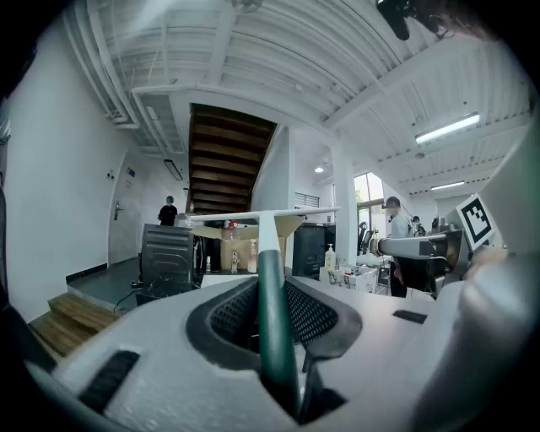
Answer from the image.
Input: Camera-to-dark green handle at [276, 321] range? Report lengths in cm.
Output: Maybe 7 cm.
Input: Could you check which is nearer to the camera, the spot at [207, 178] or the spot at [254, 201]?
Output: That's the spot at [207, 178].
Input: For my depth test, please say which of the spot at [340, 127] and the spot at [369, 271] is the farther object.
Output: I'd go with the spot at [340, 127].
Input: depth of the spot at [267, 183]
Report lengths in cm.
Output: About 218 cm from the camera.
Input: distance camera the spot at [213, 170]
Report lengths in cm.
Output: Depth: 222 cm.
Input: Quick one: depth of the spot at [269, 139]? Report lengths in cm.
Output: The depth is 189 cm.
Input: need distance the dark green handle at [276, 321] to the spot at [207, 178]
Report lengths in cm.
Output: Approximately 252 cm.
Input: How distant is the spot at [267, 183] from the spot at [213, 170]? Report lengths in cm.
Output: Best guess: 106 cm.
